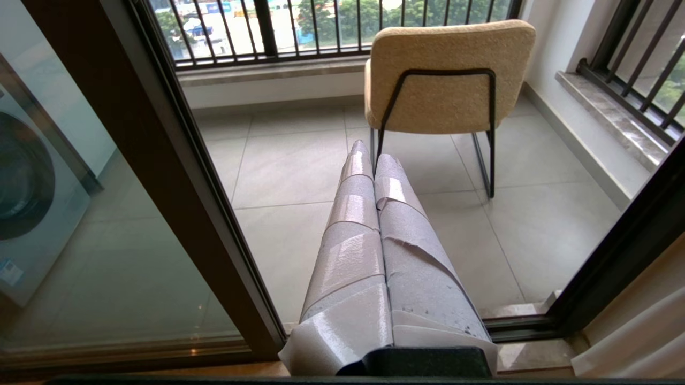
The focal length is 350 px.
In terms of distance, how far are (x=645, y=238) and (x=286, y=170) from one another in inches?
55.58

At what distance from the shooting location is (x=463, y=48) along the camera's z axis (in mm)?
1081

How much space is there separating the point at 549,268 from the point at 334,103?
58.08 inches

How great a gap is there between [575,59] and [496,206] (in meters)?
0.934

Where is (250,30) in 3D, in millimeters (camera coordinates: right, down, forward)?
(-487, -939, 1929)

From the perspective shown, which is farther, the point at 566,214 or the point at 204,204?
the point at 566,214

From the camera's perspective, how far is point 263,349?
0.938 metres

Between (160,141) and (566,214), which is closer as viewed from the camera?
(160,141)

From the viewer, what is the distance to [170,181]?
1.503ft

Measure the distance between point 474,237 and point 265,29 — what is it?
5.097ft

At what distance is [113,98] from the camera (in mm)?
366

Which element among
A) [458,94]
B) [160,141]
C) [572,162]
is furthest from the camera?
[572,162]

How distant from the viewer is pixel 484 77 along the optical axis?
116.4 centimetres

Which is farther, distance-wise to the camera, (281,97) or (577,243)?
(281,97)

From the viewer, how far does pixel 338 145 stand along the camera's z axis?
6.187 feet

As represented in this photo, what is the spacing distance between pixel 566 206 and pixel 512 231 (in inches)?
12.44

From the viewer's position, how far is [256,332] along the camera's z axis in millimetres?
840

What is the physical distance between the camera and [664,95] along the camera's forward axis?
1.363 meters

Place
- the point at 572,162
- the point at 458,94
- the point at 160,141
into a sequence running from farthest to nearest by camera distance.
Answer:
the point at 572,162 > the point at 458,94 > the point at 160,141

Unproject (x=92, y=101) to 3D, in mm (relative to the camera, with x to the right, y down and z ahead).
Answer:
(-260, -103, 367)

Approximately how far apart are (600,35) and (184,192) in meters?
2.054

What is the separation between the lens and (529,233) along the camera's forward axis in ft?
4.684

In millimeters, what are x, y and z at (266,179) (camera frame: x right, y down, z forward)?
(-356, -94, 1736)
